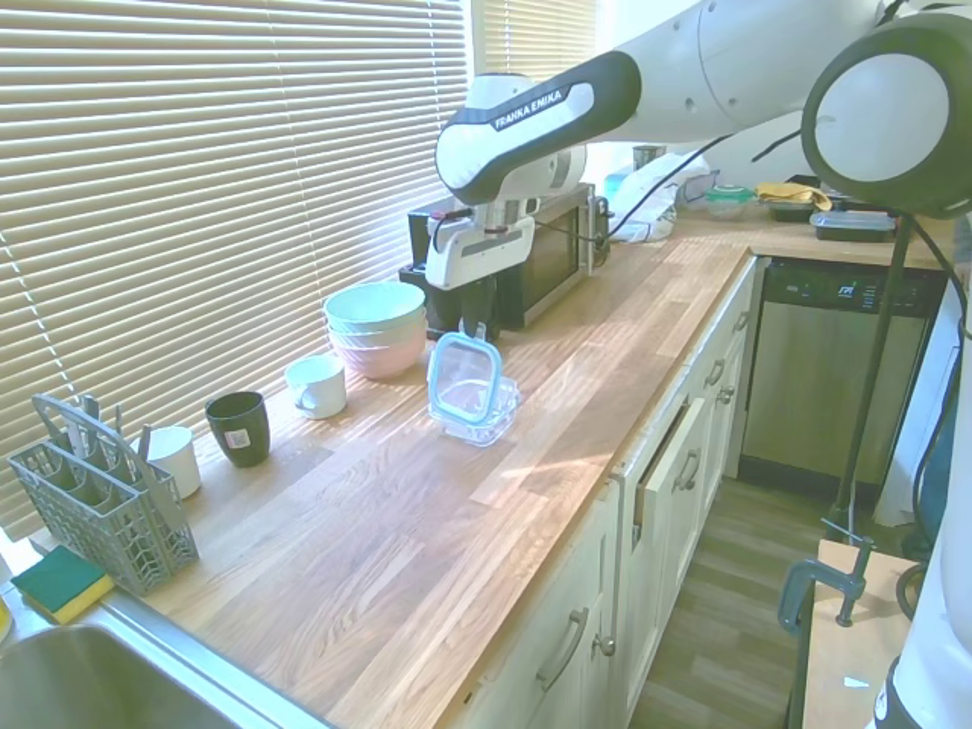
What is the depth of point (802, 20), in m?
0.396
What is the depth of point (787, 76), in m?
0.422
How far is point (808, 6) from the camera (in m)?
0.391
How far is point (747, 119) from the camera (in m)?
0.469
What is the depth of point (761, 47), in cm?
41.8
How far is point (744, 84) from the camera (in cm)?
44.0
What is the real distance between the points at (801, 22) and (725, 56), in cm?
5.3
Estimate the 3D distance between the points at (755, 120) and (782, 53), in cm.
6.4
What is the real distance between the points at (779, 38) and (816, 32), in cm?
2.2
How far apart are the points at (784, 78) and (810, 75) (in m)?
0.016
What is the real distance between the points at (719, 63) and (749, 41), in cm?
2.5
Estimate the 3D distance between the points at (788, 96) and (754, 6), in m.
0.067
